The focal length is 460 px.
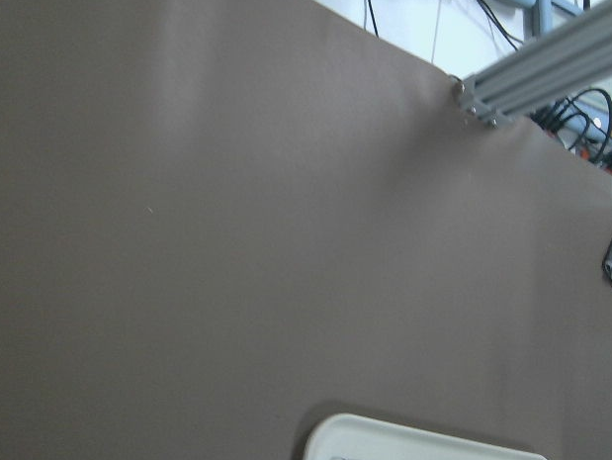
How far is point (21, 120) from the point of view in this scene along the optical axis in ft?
1.044

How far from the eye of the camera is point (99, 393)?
0.314 meters

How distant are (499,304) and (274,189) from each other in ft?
0.935

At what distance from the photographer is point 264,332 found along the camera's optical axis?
37.3 cm

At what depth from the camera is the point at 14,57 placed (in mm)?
322

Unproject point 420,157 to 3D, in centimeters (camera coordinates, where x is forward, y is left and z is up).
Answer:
(48.0, -12.0, 7.5)

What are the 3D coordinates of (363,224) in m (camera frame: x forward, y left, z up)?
(0.435, -0.054, 0.006)

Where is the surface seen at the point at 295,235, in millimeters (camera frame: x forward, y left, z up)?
(400, 9, -5)

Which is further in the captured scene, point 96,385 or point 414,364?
point 414,364

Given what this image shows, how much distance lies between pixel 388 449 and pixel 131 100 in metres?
0.363

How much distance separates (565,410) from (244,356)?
0.395 meters

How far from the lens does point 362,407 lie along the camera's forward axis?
0.403m

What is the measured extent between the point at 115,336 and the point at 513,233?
0.431m

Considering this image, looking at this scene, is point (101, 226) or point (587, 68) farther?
point (587, 68)

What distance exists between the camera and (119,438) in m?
0.314

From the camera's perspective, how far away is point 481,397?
18.41 inches

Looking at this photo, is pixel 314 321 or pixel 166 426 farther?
pixel 314 321

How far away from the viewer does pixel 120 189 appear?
340 millimetres

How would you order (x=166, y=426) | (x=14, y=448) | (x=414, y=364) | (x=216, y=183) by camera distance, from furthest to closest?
(x=414, y=364), (x=216, y=183), (x=166, y=426), (x=14, y=448)

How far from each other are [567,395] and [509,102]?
0.342 m

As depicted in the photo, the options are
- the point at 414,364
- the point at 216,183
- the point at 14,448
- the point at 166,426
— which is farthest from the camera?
the point at 414,364

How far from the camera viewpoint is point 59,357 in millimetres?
306

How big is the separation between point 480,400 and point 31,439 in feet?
1.296
